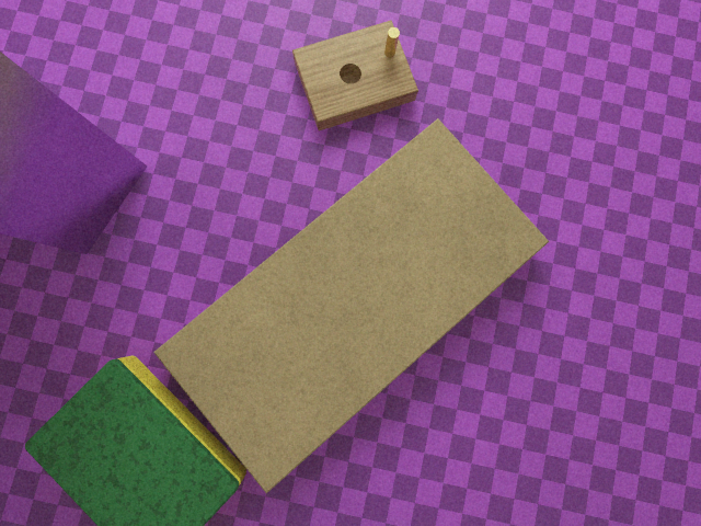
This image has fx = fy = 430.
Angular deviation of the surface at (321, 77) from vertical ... 90 deg
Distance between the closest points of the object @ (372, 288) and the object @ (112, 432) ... 0.007 metres
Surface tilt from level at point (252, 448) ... 0 deg
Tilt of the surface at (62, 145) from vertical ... 0 deg
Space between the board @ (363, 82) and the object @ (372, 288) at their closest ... 0.024 metres
